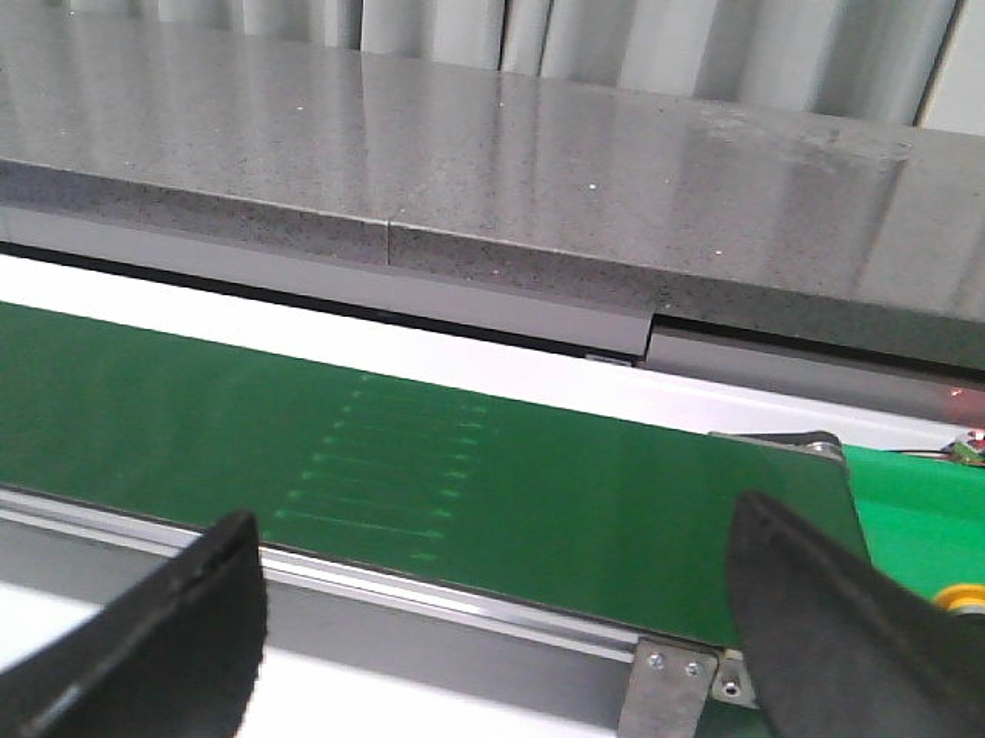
green belt in view: Yes.
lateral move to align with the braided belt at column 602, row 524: Braided belt not found.
